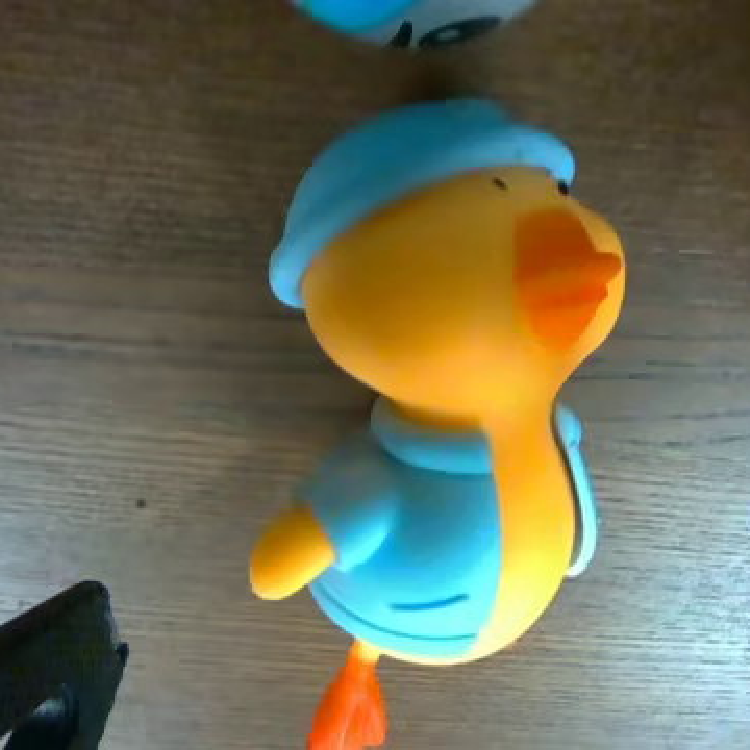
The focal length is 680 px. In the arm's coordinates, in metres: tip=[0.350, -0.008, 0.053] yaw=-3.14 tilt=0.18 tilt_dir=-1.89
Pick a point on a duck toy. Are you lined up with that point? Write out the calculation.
Duck toy: pixel (448, 267)
Going straight down, the gripper lands at: (436, 563)
Error right in the image ~ 0.001 m
Error up in the image ~ 0.047 m
Image right, in the arm's axes = (cos(yaw), sin(yaw)) = (cos(-3.14), sin(-3.14)) = (-1.000, -0.002)
Image up, in the arm's axes = (-sin(yaw), cos(yaw)) = (0.002, -1.000)
Move = error right * image right + error up * image up = 0.001 * (-1.000, -0.002) + 0.047 * (0.002, -1.000) = (-0.001, -0.047) m
Target = tip + move = (0.350, -0.008) + (-0.001, -0.047) = (0.349, -0.055) m
Distance to move = sqrt((-0.001)**2 + (-0.047)**2) = 0.047 m
Lined up (within 0.02 m)? 0.047 >= 0.02, so no
